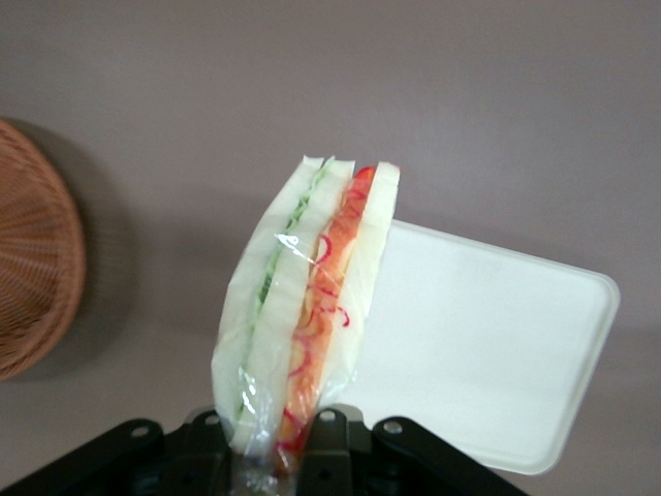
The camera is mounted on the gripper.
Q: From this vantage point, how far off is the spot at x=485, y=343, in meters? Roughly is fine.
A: about 0.47 meters
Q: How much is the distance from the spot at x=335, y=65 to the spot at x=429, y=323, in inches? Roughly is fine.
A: about 12 inches
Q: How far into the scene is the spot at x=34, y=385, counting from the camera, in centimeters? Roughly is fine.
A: about 46 centimeters
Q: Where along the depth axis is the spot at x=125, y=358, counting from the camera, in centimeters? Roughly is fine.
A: about 46 centimeters
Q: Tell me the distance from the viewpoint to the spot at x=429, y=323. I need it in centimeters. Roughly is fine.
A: about 46 centimeters
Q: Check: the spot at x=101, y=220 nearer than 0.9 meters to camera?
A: yes
